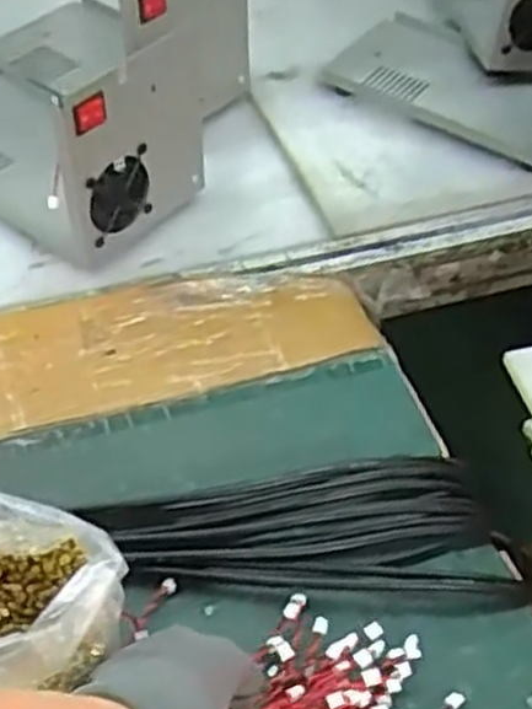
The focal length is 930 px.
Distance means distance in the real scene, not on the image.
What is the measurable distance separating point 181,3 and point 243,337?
1.023 feet

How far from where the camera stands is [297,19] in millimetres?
1153

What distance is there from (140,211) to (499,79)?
427 millimetres

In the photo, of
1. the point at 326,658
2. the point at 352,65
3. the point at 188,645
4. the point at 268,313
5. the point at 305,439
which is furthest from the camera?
the point at 352,65

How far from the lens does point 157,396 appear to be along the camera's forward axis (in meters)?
0.764

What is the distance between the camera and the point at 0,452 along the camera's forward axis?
72.5 centimetres

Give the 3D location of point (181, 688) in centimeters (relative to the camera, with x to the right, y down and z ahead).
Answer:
(-4.4, 17.2, 46.1)

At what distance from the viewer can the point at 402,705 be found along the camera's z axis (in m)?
0.574

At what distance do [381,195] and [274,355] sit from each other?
226mm

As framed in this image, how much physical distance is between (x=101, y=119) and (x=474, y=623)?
47.8cm

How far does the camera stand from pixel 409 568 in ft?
2.141

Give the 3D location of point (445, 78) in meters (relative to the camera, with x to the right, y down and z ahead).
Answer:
(0.192, -0.292, 1.027)

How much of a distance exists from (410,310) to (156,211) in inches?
10.40

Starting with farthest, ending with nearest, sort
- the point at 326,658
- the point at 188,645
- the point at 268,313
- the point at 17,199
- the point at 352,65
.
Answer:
the point at 352,65
the point at 17,199
the point at 268,313
the point at 326,658
the point at 188,645

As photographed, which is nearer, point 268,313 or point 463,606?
point 463,606

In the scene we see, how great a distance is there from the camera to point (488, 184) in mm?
941

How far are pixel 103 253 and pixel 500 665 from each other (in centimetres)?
50.1

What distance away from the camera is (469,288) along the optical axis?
93.5 cm

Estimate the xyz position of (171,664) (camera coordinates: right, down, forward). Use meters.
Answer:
(-0.050, 0.162, 0.473)

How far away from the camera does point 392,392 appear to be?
2.475 ft

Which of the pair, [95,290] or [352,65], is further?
[352,65]

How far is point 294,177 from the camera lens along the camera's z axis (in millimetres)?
963

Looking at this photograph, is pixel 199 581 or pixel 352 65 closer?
pixel 199 581
